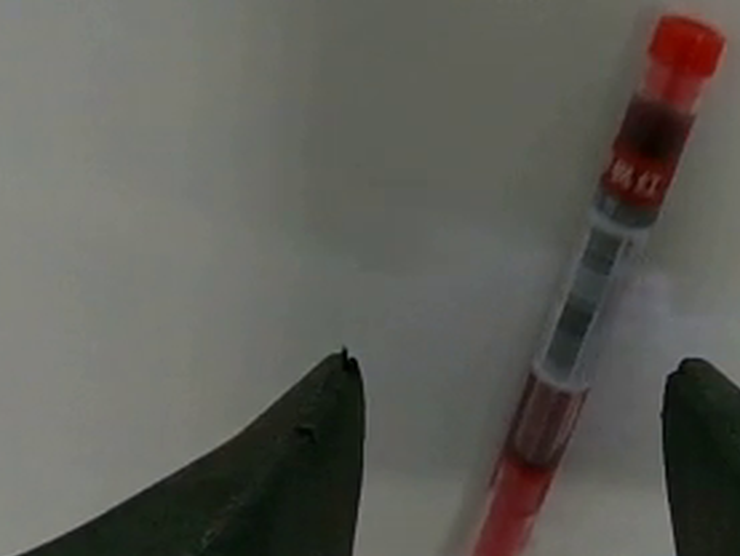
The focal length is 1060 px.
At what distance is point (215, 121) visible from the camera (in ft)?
0.538

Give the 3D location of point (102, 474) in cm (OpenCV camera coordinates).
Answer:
(-4.9, 3.6, 20.6)

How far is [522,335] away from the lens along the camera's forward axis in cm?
16.7

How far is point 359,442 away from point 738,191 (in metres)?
0.064

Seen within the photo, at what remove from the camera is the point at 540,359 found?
164 millimetres

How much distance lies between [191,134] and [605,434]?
8.2cm

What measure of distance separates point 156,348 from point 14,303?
2.6 cm

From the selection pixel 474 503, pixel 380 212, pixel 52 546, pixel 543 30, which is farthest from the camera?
pixel 474 503

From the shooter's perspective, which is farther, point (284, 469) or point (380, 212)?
point (380, 212)

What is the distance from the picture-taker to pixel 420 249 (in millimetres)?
165

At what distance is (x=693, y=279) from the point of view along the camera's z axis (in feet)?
0.506

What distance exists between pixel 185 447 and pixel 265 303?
0.036 meters

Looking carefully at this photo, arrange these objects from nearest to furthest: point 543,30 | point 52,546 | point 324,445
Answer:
point 52,546 < point 324,445 < point 543,30

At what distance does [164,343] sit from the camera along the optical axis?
0.613 ft

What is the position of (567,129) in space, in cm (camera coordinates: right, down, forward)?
(2.8, -2.1, 14.9)

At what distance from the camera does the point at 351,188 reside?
0.535 ft

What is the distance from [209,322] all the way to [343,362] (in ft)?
0.136

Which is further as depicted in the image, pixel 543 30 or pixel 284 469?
pixel 543 30

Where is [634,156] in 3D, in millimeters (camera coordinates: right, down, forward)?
(36, -17, 141)

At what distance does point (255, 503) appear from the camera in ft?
0.312

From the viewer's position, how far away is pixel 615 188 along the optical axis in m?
0.144

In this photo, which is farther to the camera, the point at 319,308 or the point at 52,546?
the point at 319,308

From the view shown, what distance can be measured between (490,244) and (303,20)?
43 mm
